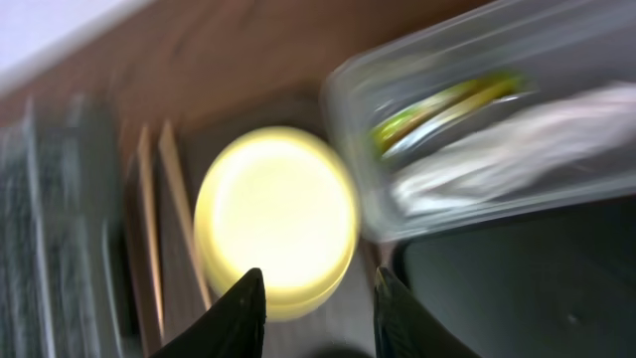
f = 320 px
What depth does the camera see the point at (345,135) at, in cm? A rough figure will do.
~33 cm
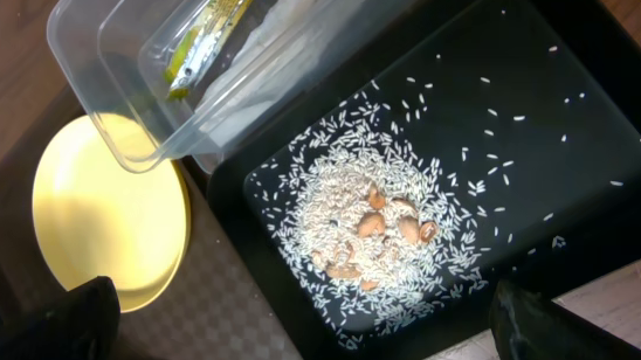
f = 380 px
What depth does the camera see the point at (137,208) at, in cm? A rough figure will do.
~35 cm
